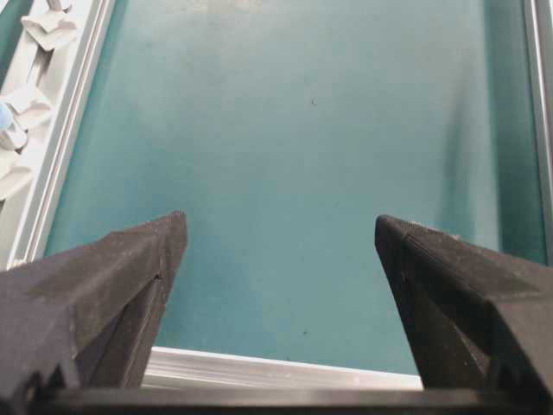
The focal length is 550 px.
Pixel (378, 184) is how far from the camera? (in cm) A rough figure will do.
~28 centimeters.
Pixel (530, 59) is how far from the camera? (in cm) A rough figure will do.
~31 centimeters.
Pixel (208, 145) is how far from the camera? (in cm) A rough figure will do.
~29 centimeters.
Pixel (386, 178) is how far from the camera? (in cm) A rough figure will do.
~28 centimeters.
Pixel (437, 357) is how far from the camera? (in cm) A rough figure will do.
~13 centimeters.
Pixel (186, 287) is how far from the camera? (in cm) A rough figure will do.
~26 centimeters.
